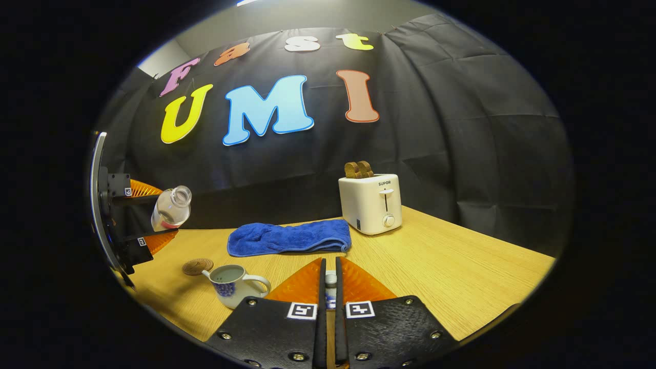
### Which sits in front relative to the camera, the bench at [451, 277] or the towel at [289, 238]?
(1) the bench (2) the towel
(1)

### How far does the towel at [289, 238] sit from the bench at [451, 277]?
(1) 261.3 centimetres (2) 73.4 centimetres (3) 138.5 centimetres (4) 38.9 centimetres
(4)

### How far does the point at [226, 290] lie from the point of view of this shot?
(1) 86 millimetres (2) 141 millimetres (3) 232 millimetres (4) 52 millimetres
(2)

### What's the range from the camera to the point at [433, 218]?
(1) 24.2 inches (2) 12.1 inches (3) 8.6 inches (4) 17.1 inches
(4)

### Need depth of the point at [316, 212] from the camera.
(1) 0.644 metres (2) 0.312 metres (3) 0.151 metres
(1)

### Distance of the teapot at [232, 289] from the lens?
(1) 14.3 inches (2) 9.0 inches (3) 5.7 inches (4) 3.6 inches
(3)

